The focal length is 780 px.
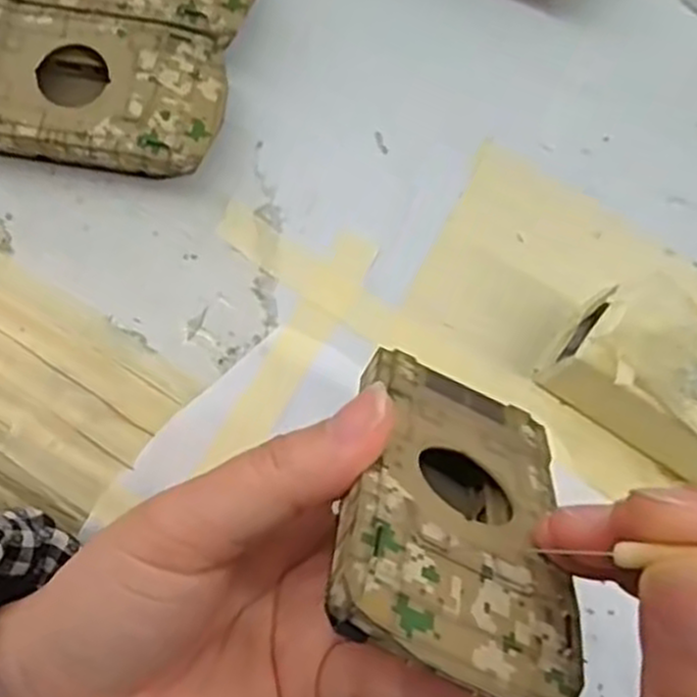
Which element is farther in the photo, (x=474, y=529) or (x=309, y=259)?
(x=309, y=259)

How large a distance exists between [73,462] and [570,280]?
0.188m

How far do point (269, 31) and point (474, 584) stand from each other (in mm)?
236

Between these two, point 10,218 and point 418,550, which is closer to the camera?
point 418,550

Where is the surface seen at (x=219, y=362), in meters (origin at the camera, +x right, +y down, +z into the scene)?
(-0.046, 0.005, 0.274)

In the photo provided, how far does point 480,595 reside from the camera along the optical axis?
153 millimetres

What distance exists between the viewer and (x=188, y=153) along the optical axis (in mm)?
273

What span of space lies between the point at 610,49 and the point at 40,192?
22.3 cm

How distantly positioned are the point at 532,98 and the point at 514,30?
0.095ft

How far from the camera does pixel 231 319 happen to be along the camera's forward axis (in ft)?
0.916

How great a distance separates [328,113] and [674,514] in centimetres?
22.1

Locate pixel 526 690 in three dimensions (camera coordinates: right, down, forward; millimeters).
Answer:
(32, 62, 141)

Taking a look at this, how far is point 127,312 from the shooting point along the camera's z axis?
273 millimetres

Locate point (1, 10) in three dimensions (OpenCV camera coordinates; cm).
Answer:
(-12.2, -11.7, 27.3)

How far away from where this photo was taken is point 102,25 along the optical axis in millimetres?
279

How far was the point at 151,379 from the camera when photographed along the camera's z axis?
0.264 m

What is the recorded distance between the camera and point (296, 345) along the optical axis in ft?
0.902

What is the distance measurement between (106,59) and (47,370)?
0.110 metres

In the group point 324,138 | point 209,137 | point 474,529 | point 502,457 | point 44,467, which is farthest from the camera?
point 324,138

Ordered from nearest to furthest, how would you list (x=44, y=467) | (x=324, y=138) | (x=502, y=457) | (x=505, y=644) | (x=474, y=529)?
(x=505, y=644) < (x=474, y=529) < (x=502, y=457) < (x=44, y=467) < (x=324, y=138)

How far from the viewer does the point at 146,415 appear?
0.856ft

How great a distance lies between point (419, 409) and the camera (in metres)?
0.202

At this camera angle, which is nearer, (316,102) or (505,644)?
(505,644)
